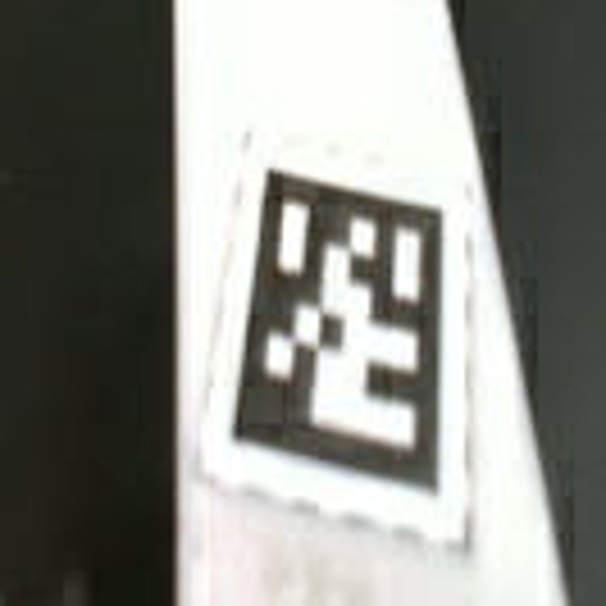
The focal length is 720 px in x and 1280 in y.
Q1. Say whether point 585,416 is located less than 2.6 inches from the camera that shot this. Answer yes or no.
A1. no

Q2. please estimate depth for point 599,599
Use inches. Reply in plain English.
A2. Point 599,599 is at a depth of 4.0 inches.

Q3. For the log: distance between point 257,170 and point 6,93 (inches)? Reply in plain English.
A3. The 3D distance between point 257,170 and point 6,93 comes to 2.8 inches.

